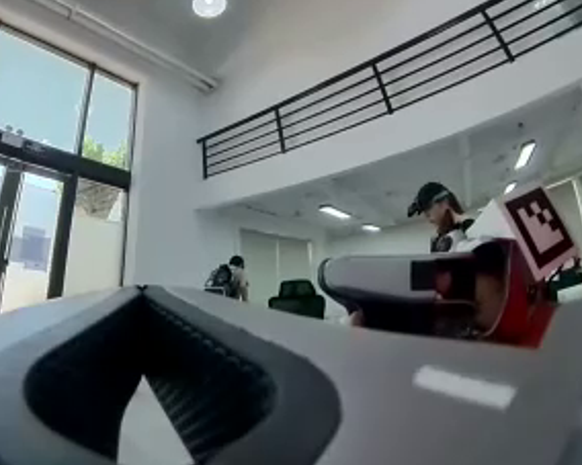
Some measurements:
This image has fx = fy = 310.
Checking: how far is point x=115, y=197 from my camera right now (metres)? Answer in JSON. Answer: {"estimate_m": 3.98}
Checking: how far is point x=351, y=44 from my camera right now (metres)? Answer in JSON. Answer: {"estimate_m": 4.09}
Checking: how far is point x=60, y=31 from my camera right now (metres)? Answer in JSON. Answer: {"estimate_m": 2.82}
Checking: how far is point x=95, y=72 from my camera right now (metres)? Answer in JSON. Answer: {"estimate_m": 3.70}
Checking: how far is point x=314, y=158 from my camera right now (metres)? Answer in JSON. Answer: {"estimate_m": 4.28}
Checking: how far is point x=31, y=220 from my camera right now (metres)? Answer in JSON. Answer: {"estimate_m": 2.83}
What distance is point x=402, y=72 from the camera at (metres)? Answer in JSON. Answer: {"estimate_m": 3.81}
